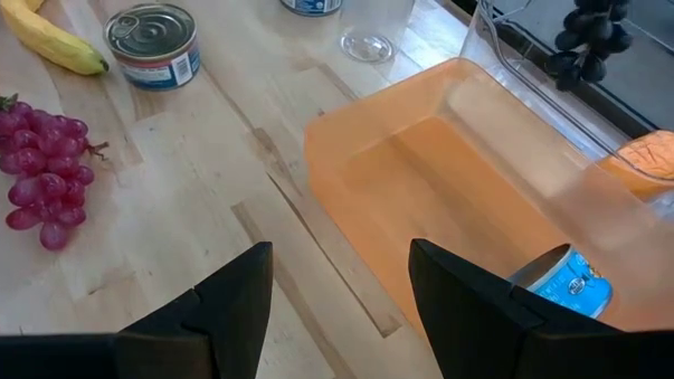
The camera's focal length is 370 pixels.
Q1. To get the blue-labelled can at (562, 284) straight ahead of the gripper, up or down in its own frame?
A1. down

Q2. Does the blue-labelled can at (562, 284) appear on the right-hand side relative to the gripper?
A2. yes

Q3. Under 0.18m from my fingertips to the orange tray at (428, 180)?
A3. no

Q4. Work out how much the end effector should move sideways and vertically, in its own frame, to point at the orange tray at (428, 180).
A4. right: 0.096m; down: 0.049m

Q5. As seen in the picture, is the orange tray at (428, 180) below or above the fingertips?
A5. above

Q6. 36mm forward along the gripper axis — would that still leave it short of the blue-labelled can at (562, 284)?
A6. yes

